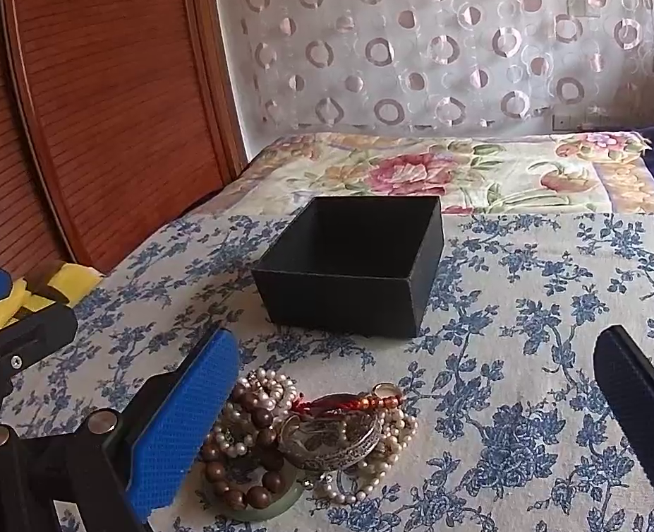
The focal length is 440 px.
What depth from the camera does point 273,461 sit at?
250mm

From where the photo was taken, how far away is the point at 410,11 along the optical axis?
1.828 metres

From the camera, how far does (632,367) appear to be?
0.075 m

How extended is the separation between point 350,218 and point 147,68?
1.039 metres

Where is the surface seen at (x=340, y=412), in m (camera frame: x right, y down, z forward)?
(0.005, 0.089, 0.255)

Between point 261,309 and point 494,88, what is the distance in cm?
197.4

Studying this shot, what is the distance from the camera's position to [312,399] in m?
0.296

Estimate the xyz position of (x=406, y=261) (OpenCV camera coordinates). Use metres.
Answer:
(0.073, -0.004, 0.398)

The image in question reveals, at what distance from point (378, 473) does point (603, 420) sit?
14.0 centimetres

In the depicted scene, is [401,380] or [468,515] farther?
[401,380]

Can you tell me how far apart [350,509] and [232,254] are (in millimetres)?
332

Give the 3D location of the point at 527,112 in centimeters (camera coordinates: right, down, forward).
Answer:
(99.3, -76.4, 191.6)

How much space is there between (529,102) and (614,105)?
45.0 cm

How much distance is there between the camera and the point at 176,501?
0.790 ft

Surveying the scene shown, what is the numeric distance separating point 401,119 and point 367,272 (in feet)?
6.414

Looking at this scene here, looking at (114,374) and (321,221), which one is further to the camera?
(321,221)

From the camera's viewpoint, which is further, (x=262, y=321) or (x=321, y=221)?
(x=321, y=221)

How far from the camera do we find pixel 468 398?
0.264 metres

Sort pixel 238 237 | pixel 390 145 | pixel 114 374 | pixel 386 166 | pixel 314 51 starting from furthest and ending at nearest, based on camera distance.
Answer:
pixel 314 51 > pixel 390 145 > pixel 386 166 > pixel 238 237 > pixel 114 374

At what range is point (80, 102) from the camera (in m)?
0.919

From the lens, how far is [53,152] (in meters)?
0.861

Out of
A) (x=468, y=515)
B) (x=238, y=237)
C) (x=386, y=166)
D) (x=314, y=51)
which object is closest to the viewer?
(x=468, y=515)

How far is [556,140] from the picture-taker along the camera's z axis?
1226 mm
